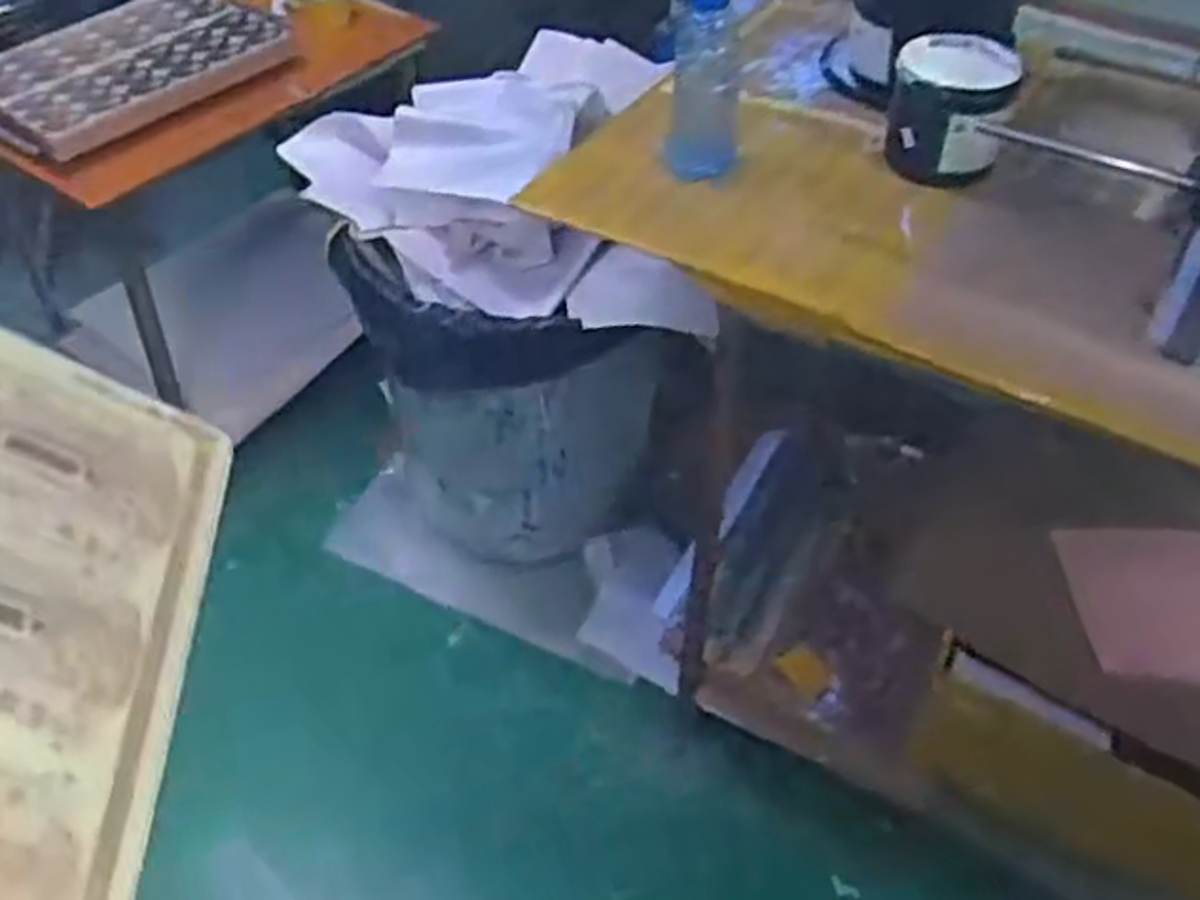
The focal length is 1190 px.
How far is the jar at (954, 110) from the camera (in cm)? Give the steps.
Opposite edges: (951, 33), (951, 187)
Physical span ≈ 16.2 cm
Span in pixels = 187 − 33 = 154 px
Depth = focal length × physical span ÷ span in pixels = 1190 × 16.2 ÷ 154 = 125.2 cm
